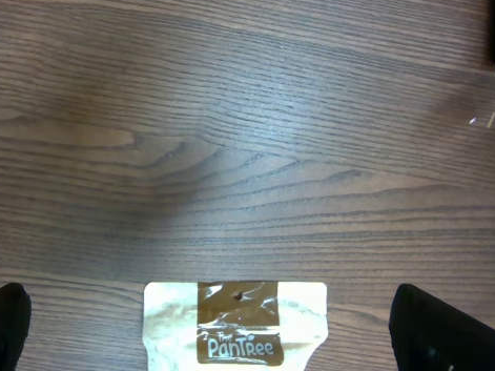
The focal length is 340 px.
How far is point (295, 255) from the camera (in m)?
0.290
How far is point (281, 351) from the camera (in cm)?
27.6
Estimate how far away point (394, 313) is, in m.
0.086
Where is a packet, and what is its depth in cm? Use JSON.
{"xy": [221, 325], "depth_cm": 28.0}
